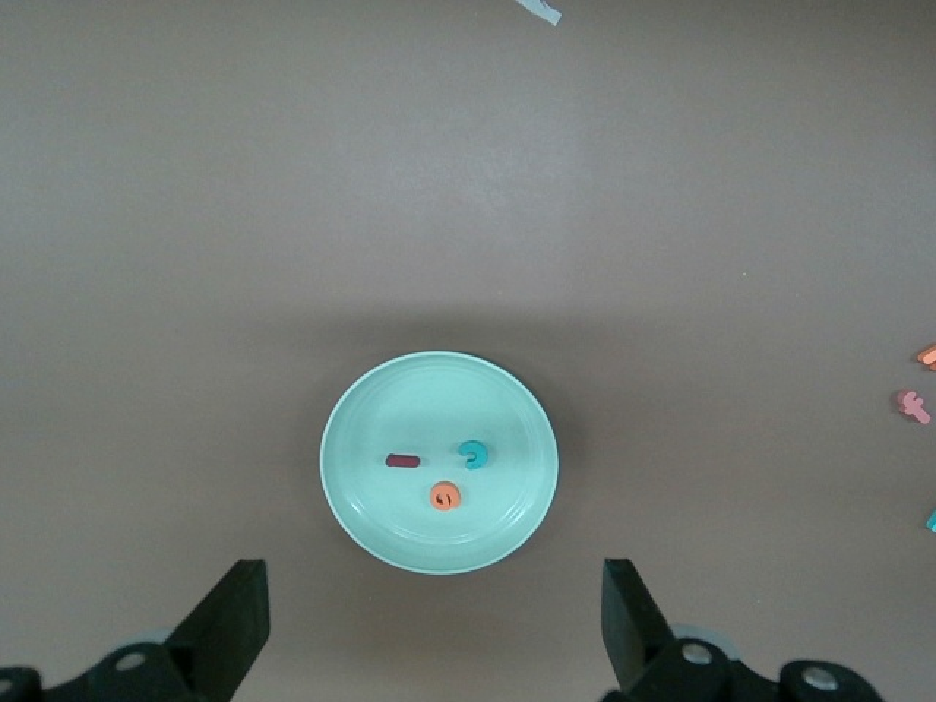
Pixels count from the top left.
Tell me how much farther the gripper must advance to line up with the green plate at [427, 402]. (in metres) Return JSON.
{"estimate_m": 0.317}
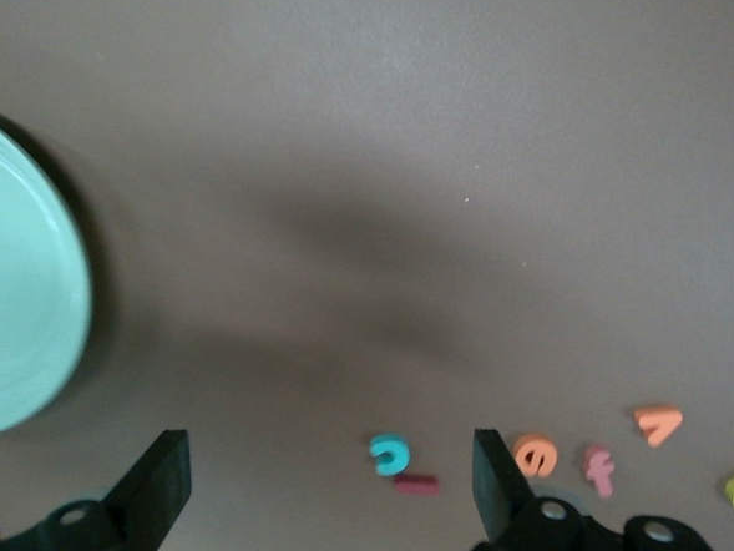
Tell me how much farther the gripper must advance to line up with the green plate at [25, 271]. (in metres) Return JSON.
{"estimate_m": 0.105}
